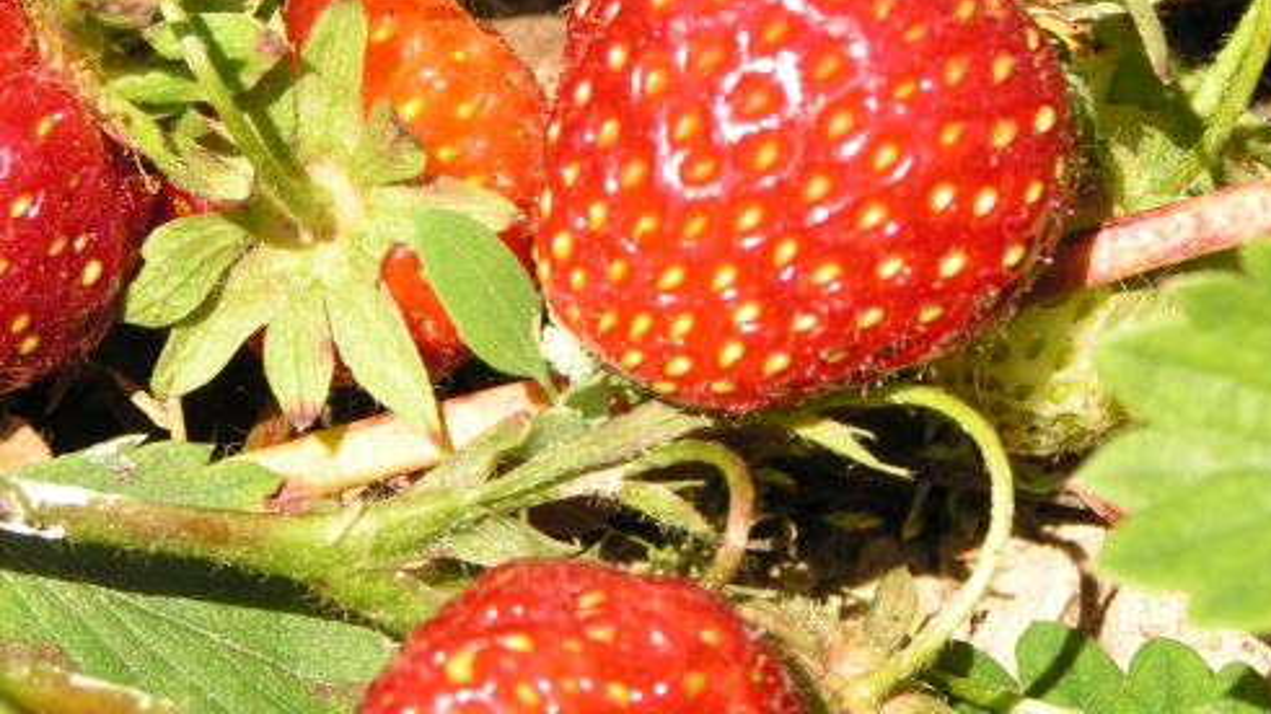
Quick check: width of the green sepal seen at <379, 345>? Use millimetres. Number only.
4
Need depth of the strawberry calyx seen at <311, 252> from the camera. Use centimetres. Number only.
17.2
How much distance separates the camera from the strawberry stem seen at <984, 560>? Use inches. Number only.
6.3
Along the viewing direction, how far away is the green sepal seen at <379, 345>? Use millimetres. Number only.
171
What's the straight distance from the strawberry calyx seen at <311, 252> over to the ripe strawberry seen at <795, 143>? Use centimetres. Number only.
3.6
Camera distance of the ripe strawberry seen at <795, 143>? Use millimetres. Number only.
151
